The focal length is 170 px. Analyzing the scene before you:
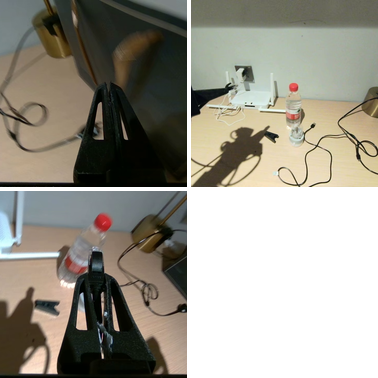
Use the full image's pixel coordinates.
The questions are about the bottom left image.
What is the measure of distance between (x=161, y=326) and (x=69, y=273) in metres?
0.351

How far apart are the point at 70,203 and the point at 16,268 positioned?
0.848 ft

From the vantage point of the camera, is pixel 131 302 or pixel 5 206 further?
pixel 131 302

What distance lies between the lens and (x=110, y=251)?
636 mm

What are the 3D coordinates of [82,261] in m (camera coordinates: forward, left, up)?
(0.383, 0.025, 0.054)

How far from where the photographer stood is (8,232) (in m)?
0.428

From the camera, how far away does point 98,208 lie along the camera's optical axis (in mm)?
570

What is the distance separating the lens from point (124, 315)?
9.6 cm

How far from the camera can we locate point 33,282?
0.428 metres

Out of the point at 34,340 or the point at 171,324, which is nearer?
the point at 34,340

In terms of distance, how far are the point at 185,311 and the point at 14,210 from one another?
662 millimetres

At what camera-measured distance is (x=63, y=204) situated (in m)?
0.504

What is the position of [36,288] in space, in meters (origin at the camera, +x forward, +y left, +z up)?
(0.422, 0.148, -0.011)

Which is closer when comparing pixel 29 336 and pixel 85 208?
pixel 29 336

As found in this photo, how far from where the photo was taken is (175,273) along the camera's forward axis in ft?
2.252

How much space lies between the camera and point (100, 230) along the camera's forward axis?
0.332 meters

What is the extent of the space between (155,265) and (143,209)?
226mm
